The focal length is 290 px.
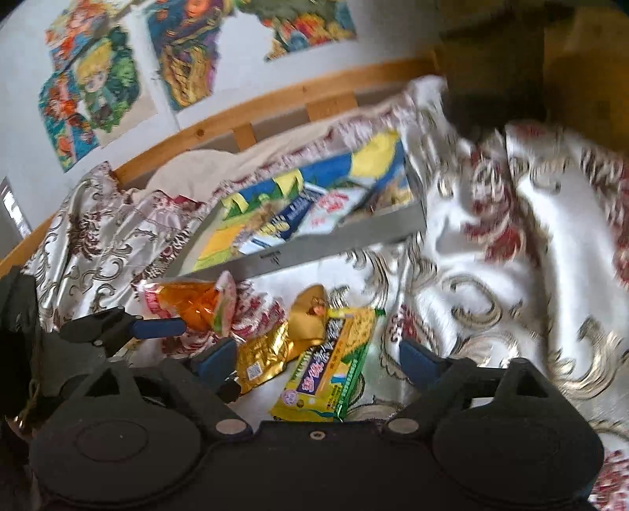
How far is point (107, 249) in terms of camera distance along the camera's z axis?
0.531m

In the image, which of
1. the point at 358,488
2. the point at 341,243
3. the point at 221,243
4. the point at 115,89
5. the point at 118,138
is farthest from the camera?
the point at 118,138

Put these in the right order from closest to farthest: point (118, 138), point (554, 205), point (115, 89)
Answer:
1. point (554, 205)
2. point (115, 89)
3. point (118, 138)

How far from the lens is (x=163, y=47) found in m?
0.540

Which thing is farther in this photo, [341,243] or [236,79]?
[236,79]

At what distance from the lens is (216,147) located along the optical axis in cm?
66.9

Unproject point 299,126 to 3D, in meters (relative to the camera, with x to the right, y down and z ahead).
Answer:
(-0.045, -0.345, 0.641)

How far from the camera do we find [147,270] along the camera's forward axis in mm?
468

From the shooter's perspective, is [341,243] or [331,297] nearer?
[331,297]

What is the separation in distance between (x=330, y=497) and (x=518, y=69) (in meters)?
0.389

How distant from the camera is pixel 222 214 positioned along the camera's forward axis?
54.5 cm

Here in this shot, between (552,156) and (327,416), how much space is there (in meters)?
0.281

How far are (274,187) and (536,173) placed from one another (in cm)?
43.2

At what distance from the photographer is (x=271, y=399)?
0.689ft

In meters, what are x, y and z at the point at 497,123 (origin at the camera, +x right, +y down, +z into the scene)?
(0.210, -0.174, 0.265)

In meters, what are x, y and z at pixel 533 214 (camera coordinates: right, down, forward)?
(0.163, -0.044, 0.176)

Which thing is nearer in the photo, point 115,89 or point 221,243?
point 221,243

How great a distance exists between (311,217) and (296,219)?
0.076m

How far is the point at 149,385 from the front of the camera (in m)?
0.072

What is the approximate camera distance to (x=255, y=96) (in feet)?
2.117

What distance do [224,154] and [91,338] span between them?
574mm

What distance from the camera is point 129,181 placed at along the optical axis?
0.715 meters

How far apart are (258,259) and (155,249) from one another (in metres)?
0.369
